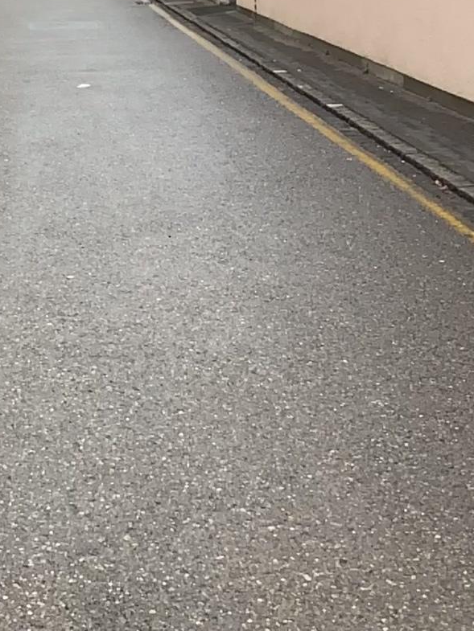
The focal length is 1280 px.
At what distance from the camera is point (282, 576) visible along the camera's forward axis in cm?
309

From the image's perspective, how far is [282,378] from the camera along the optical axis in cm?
434

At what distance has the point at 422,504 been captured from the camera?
3470mm

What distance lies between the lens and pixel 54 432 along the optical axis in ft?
12.6

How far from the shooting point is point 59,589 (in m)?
3.00

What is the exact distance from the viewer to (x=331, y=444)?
383cm
